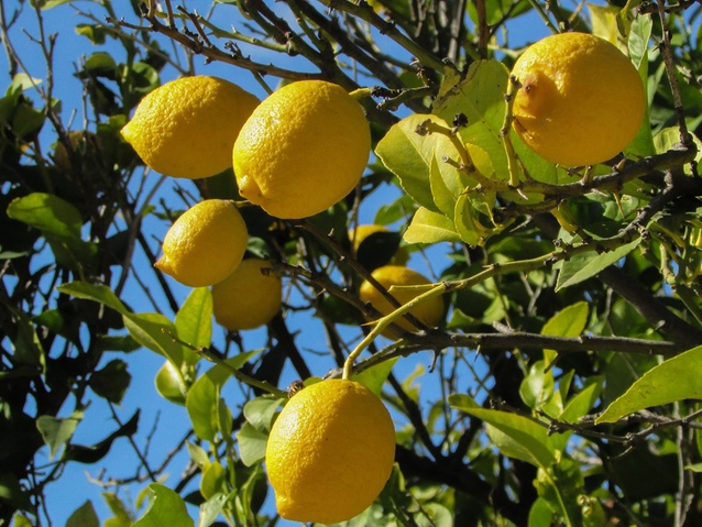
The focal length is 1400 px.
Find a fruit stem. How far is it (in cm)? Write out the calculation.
Pixel: (509, 133)
Edge pixels: (509, 76), (512, 187)
Apparent size = sqrt((512 - 509)^2 + (187 - 76)^2) = 111 px
True size: about 5.6 cm
Distance from the camera = focal length * true size / apparent size = 1400 * 5.6 / 111 = 70.6 cm
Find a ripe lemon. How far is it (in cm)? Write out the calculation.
Pixel: (329, 452)
Edge pixels: (300, 520), (358, 383)
Apparent size = sqrt((358 - 300)^2 + (520 - 383)^2) = 149 px
True size: about 8.2 cm
Distance from the camera = focal length * true size / apparent size = 1400 * 8.2 / 149 = 77.0 cm
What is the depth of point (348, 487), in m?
0.764
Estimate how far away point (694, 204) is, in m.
0.820
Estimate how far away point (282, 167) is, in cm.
76.8
